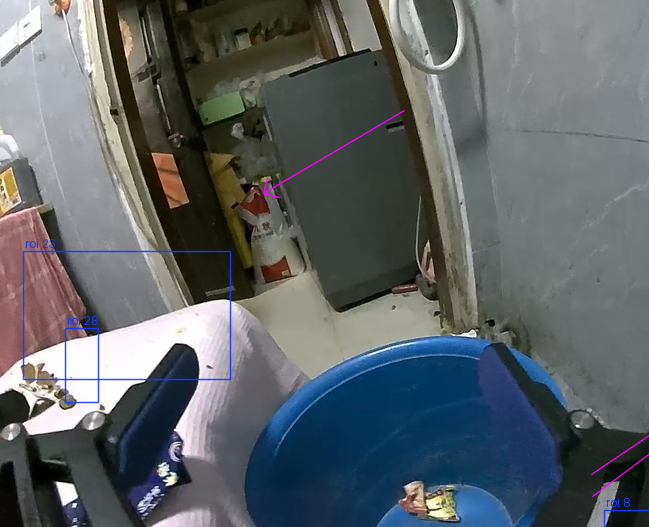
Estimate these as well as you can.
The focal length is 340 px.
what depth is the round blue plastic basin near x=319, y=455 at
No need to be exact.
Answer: 0.33 m.
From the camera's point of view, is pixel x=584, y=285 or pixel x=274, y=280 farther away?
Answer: Pixel x=274, y=280.
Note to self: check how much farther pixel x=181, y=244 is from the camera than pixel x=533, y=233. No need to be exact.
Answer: 0.20 m.
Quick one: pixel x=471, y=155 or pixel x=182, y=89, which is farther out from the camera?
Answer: Pixel x=182, y=89.
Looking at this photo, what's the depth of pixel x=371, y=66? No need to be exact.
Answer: 0.99 m.
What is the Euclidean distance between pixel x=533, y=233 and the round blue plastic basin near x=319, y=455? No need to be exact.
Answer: 0.63 m.
